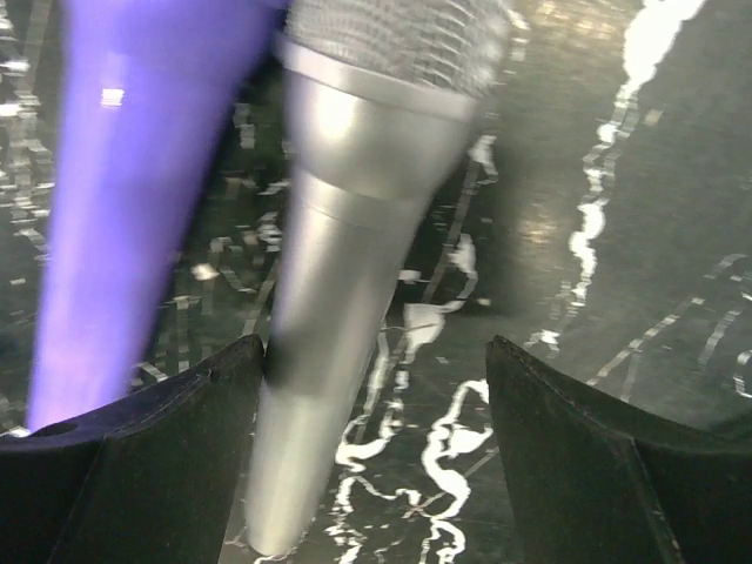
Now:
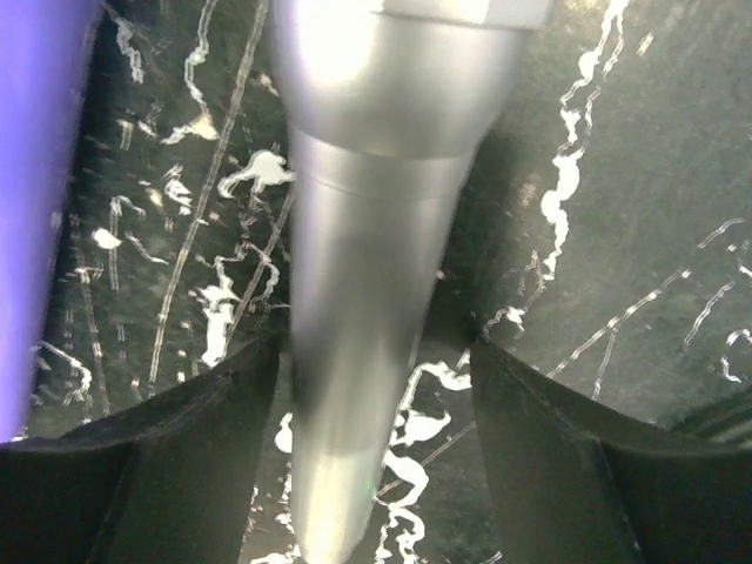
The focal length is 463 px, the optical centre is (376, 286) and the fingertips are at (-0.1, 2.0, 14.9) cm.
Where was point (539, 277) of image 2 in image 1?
[568, 304]
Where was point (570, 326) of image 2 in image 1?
[598, 346]
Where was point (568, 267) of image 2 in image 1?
[595, 295]
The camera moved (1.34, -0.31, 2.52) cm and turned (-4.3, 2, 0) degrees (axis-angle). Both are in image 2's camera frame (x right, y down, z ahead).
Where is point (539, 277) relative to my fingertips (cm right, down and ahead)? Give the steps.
Match in image 1: (568, 304)
Lens distortion: small, but the point shifts too little to triangulate reliably
Depth by eye ≈ 13.6 cm
Right of the camera = (x - centre x) × depth / focal length = (539 - 376) × 13.6 / 463 = 4.8 cm
Down from the camera = (y - centre y) × depth / focal length = (277 - 286) × 13.6 / 463 = -0.3 cm
From the fingertips = (right, down, depth) - fingertips = (4.8, -0.3, 13.6) - (-0.1, 2.0, 14.9) = (4.9, -2.3, -1.3) cm
Between the fingers? no
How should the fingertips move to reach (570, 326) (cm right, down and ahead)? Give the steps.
Match in image 1: (598, 346)
Lens distortion: small, but the point shifts too little to triangulate reliably
Depth by eye ≈ 14.5 cm
Right of the camera = (x - centre x) × depth / focal length = (570 - 376) × 14.5 / 463 = 6.1 cm
Down from the camera = (y - centre y) × depth / focal length = (326 - 286) × 14.5 / 463 = 1.3 cm
From the fingertips = (right, down, depth) - fingertips = (6.1, 1.3, 14.5) - (-0.1, 2.0, 14.9) = (6.2, -0.7, -0.4) cm
Between the fingers? no
